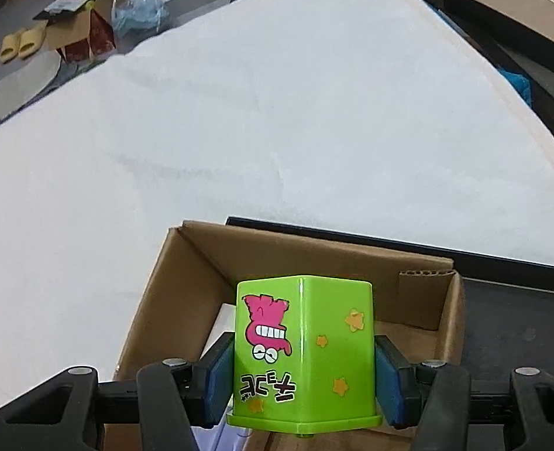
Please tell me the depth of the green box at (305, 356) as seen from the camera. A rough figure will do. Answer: From the lens, the green box at (305, 356) is about 11 centimeters away.
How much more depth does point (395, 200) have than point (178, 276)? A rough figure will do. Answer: The distance from the camera to point (395, 200) minus the distance to point (178, 276) comes out to 8 centimeters.
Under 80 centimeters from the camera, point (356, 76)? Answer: yes
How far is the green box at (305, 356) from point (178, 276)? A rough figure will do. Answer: The green box at (305, 356) and point (178, 276) sit about 14 centimeters from each other.
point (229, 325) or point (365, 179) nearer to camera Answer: Of point (229, 325) and point (365, 179), the lower depth value goes to point (229, 325).
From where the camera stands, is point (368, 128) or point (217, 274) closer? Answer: Of point (368, 128) and point (217, 274), nearest the camera position is point (217, 274).
